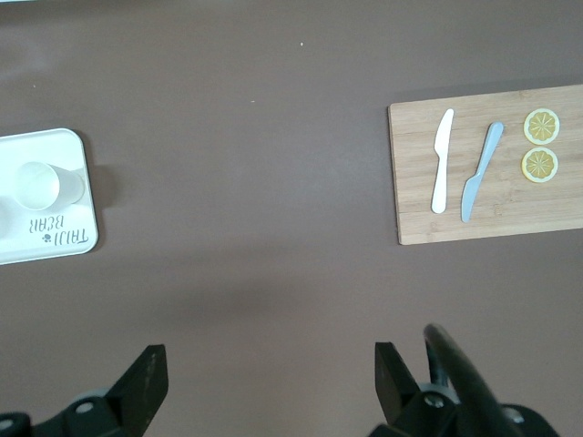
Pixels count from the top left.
Seen from the camera, the spot at (x=46, y=113) lies at a depth of 61.2 centimeters.
The spot at (x=327, y=400) and the spot at (x=42, y=96) sit about 73.7 centimeters from each other.
The range from the camera to the spot at (x=495, y=271) is 60.9 centimeters.
